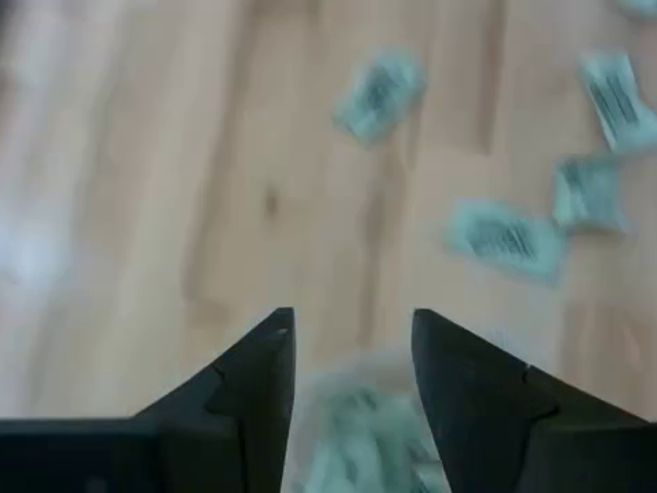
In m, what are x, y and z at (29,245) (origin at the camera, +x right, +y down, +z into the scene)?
(-0.214, 0.000, 0.308)

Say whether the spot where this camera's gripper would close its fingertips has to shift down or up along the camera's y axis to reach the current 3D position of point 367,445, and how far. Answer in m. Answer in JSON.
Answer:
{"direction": "down", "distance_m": 0.083}

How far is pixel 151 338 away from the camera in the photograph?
274 millimetres

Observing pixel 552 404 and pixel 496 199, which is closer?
pixel 552 404

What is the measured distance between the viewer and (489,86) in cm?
26.8

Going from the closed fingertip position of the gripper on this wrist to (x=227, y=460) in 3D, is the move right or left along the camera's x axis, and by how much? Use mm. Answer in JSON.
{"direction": "left", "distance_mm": 19}

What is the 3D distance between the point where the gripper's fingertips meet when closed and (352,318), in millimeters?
145

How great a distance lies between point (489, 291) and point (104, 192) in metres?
0.260

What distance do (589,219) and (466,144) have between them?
0.077m

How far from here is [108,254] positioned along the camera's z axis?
294 mm

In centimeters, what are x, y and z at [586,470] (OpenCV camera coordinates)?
(2.8, 2.5, 4.9)

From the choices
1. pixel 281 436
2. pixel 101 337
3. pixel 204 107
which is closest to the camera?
pixel 281 436

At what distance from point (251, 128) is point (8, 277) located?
8.01 inches

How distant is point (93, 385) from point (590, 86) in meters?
0.347

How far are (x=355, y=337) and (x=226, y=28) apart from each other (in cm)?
23.6

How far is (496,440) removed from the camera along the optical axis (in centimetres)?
6.8

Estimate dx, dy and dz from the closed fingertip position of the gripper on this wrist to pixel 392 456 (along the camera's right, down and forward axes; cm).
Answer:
(2.5, 8.4, 11.0)

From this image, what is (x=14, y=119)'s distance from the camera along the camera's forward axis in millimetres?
338

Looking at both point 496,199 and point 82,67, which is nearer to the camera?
point 496,199

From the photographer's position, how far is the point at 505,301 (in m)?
0.239

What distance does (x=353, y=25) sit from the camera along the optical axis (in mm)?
296

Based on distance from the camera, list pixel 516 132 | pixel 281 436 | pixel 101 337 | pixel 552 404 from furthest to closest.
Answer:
pixel 101 337, pixel 516 132, pixel 281 436, pixel 552 404

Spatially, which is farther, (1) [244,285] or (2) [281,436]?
(1) [244,285]

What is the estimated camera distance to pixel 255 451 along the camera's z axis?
0.212 ft

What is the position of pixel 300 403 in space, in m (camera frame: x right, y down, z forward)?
(-0.016, 0.088, 0.248)

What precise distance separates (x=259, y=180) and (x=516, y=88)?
0.540 feet

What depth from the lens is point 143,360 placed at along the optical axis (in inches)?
10.70
